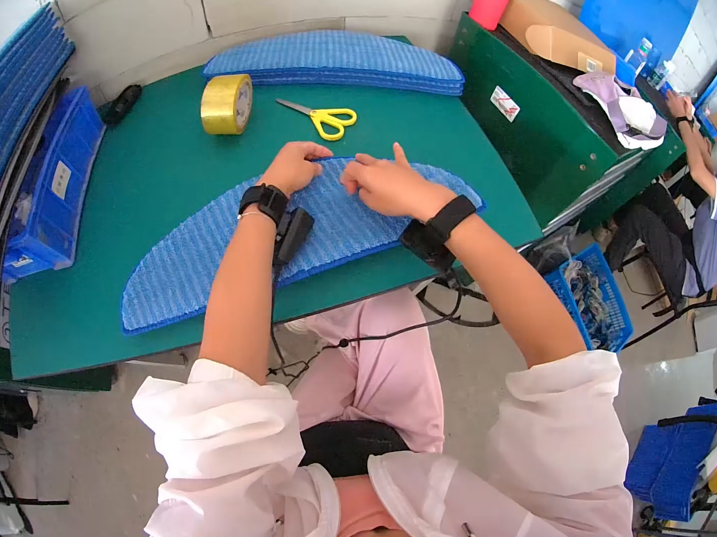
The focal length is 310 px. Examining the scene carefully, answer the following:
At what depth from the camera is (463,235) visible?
0.959ft

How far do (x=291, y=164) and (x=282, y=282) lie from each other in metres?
0.14

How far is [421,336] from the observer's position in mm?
477

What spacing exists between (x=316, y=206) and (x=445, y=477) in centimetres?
34.8

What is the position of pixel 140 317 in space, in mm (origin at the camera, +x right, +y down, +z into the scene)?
(-265, 62, 303)

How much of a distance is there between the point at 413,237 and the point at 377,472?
0.25 metres

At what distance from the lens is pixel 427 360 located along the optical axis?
1.584 ft

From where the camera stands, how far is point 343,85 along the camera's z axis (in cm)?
49.9

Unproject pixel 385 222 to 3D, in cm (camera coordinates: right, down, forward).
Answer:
(3.4, -5.8, 38.6)

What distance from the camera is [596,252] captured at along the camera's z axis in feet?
3.62

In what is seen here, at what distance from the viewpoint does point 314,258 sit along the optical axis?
0.36 metres

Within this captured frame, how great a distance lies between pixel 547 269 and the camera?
1.12 meters

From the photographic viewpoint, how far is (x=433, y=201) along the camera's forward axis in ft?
0.99

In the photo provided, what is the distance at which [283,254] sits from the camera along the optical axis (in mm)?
341

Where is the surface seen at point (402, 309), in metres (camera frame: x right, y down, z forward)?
(0.072, 0.066, 0.491)
